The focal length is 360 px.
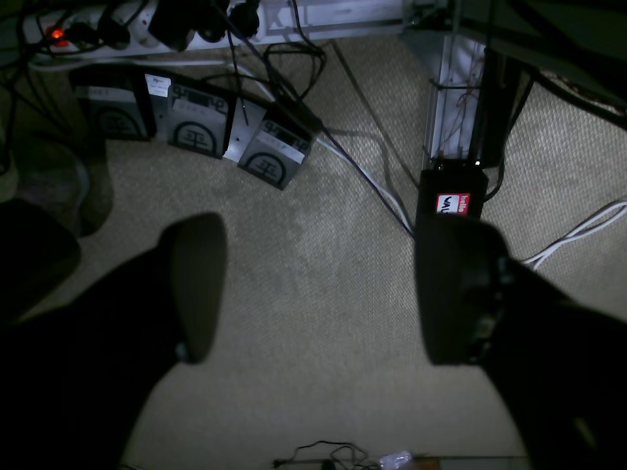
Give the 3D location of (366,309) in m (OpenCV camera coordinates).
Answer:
(0.128, 0.180, 0.849)

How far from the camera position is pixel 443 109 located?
53.4 centimetres

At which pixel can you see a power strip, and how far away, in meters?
(141, 30), 0.446 meters

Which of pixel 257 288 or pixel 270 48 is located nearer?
pixel 270 48

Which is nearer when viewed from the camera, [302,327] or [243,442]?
[302,327]

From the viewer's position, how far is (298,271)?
80.0 cm

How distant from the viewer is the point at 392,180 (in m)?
0.665

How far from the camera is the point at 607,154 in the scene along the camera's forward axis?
2.144 feet

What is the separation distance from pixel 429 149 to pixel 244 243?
417 mm

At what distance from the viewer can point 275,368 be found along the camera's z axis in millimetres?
999

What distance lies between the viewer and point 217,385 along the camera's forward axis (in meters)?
1.072

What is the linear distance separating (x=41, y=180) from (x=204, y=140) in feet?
0.983

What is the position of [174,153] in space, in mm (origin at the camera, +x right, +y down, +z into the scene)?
(-255, -149, 660)

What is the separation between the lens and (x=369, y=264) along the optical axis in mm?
774

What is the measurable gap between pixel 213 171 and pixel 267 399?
74.9 centimetres

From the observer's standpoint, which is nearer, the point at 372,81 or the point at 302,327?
the point at 372,81

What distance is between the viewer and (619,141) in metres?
0.639

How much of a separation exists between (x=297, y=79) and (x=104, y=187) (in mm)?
433
